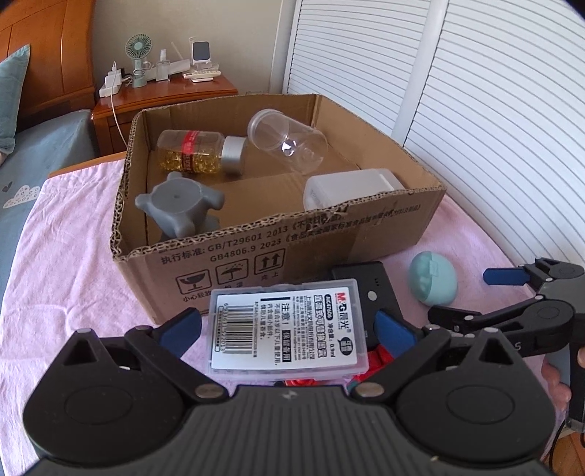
how long is the thing, the white barcode label seen at x=293, y=329
Answer in a sentence.
=> Lengthwise, the white barcode label seen at x=293, y=329 comes in at around 0.072 m.
Tell me: the pink textured bedspread seen at x=65, y=285 or the white barcode label seen at x=293, y=329, which is nearer the camera? Answer in a sentence.
=> The pink textured bedspread seen at x=65, y=285 and the white barcode label seen at x=293, y=329 differ in depth, and the closer of them is the white barcode label.
